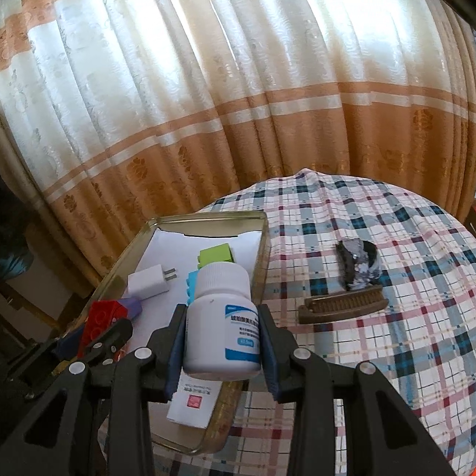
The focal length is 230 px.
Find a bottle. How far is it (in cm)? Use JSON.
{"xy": [222, 341], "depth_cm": 8.7}
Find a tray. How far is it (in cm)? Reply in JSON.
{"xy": [185, 440], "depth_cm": 14.0}
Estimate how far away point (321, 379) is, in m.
0.061
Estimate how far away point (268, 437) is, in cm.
13.8
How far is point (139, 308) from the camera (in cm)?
26.8
